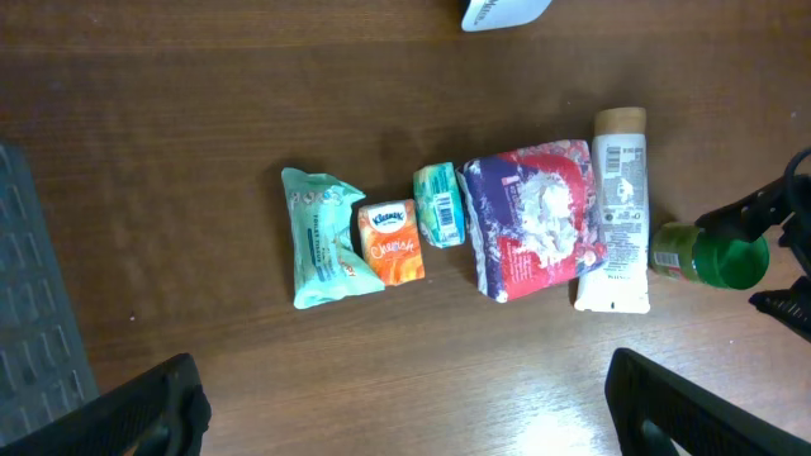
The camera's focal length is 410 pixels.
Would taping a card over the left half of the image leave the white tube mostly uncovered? yes
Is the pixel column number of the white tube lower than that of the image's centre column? no
